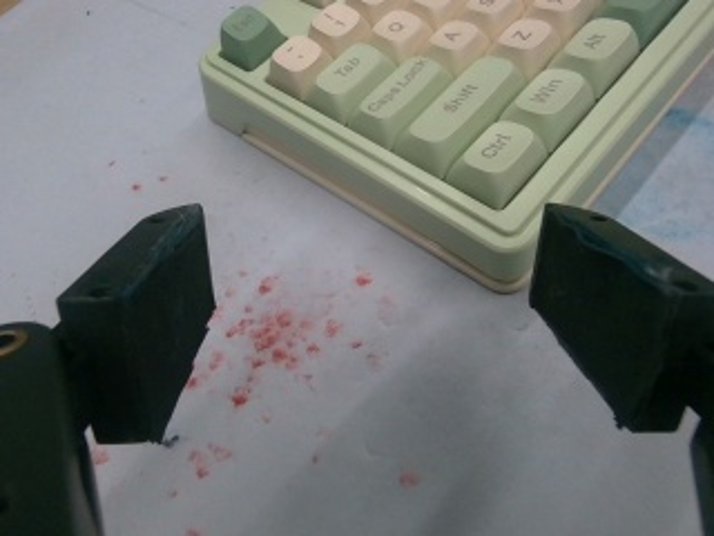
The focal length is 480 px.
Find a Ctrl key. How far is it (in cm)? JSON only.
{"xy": [503, 157], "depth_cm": 12.4}
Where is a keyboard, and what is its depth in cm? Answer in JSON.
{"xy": [465, 110], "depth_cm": 13.4}
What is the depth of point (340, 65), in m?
0.153
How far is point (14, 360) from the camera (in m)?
0.067
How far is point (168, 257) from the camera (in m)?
0.086
